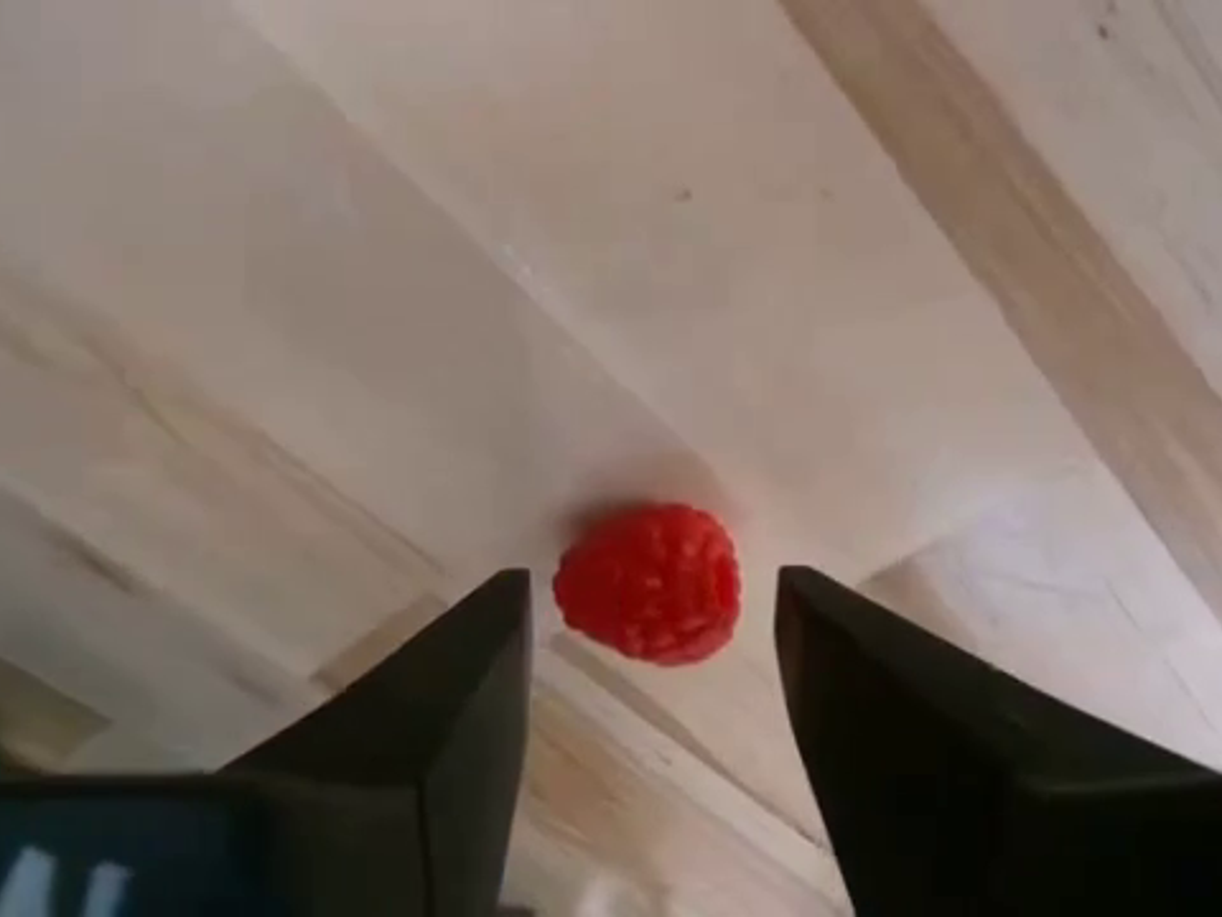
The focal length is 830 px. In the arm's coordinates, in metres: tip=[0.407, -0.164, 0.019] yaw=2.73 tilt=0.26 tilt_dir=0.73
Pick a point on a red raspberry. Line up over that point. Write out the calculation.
Red raspberry: pixel (650, 584)
Going straight down, the gripper lands at: (666, 558)
Error right in the picture: about -0.002 m
Error up in the picture: about -0.003 m
Picture right, in the arm's axes = (cos(yaw), sin(yaw)) = (cos(2.73), sin(2.73)) = (-0.916, 0.400)
Picture up, in the arm's axes = (-sin(yaw), cos(yaw)) = (-0.400, -0.916)
Move = error right * picture right + error up * picture up = -0.002 * (-0.916, 0.400) + (-0.003) * (-0.400, -0.916) = (0.003, 0.002) m
Goal = tip + move = (0.407, -0.164) + (0.003, 0.002) = (0.410, -0.162) m
Distance to move = sqrt(0.003^2 + 0.002^2) = 0.004 m
Already lined up (within 0.02 m)? 0.004 < 0.02, so yes
